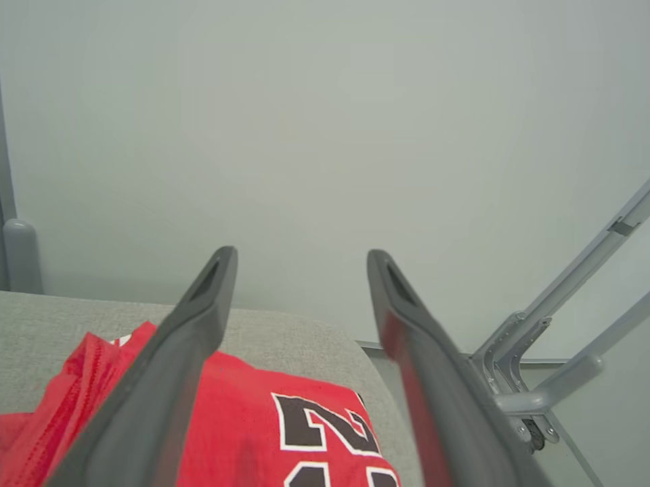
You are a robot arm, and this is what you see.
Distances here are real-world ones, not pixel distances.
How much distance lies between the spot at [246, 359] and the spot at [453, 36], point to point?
Looks like 46.0 centimetres.
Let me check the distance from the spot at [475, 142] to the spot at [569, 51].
Best guess: 17.1 centimetres.
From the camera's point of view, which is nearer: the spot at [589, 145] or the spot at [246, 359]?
That's the spot at [246, 359].
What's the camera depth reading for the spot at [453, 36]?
Close to 42.8 centimetres.
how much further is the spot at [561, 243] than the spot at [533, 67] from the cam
By about 27.5 centimetres.
